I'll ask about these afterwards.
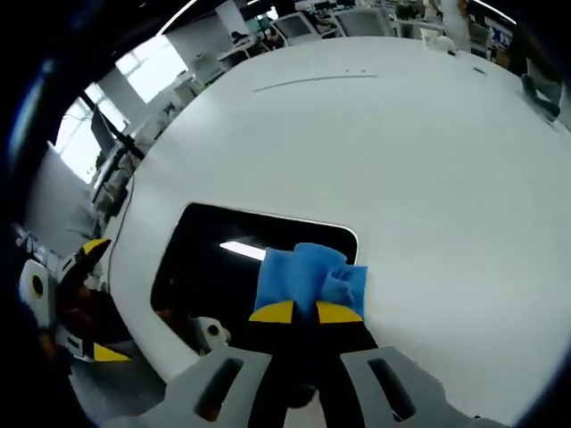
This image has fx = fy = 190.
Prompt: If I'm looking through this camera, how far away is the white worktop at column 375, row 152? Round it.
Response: about 18 centimeters

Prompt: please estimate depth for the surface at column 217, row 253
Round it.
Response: about 18 centimeters

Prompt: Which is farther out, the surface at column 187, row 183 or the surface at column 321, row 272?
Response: the surface at column 187, row 183

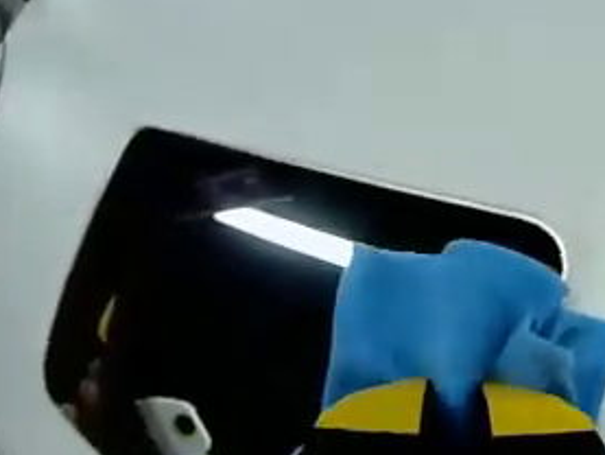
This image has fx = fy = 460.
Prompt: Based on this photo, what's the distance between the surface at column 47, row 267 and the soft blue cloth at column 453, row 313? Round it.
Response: about 25 centimeters

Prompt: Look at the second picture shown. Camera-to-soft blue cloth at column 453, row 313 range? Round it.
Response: about 11 centimeters

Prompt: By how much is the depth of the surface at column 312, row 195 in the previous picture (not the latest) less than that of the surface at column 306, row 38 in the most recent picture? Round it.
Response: 4 centimeters

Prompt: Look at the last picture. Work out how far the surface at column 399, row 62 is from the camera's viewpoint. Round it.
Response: about 18 centimeters

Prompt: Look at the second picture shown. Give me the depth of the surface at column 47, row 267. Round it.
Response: about 26 centimeters

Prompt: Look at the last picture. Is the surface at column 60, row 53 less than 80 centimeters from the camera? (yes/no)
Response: yes

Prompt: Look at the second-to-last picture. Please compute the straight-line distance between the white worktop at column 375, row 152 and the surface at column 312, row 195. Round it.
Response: about 8 centimeters

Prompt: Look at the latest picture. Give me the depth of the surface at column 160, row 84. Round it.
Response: about 26 centimeters

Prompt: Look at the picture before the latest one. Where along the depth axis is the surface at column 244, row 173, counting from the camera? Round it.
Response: about 23 centimeters

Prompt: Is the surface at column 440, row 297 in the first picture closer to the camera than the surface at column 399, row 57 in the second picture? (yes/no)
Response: yes

